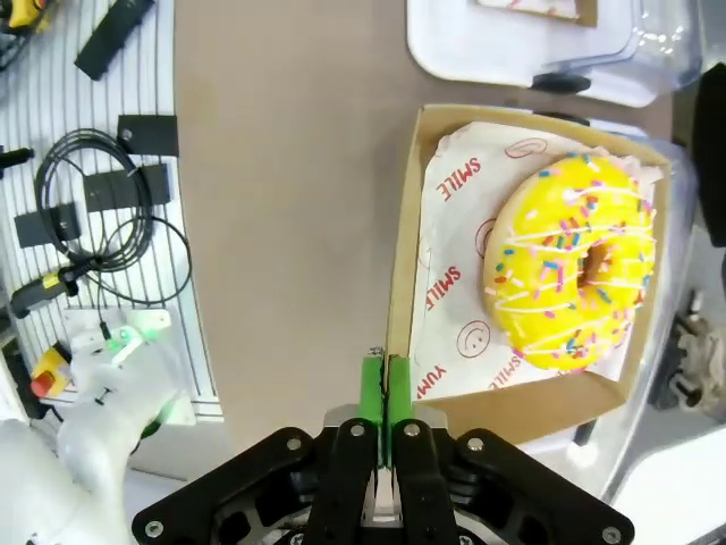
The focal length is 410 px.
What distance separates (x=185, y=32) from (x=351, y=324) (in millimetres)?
379

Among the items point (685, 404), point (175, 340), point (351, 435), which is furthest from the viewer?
point (685, 404)

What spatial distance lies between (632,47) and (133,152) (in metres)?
0.67

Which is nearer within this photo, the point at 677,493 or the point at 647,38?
the point at 647,38

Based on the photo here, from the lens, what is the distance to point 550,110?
1.260ft

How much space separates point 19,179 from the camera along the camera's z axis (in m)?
0.52

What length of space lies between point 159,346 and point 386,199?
1.523 feet

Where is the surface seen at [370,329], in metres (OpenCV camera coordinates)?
(0.009, 0.056, 0.479)

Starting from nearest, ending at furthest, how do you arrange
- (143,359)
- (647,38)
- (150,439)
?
(647,38) → (143,359) → (150,439)

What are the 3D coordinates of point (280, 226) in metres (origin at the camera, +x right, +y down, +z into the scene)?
(-0.088, -0.059, 0.432)

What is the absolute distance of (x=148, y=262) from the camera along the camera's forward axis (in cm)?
59.4

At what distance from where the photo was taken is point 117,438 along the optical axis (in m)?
0.46

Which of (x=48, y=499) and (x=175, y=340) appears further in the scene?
(x=175, y=340)

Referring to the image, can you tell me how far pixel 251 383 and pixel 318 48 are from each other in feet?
1.31

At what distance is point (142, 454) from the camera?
1.82 meters

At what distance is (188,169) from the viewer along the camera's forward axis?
1.335ft

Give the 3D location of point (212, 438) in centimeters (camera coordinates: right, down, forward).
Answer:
(-72.0, 75.4, 179.5)

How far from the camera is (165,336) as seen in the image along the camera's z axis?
24.96 inches

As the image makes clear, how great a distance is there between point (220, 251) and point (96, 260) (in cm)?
29.7

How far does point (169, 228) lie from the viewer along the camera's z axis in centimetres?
57.5

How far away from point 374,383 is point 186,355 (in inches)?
24.05

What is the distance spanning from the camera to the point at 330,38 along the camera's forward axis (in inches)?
14.33

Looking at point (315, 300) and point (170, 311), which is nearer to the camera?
point (315, 300)
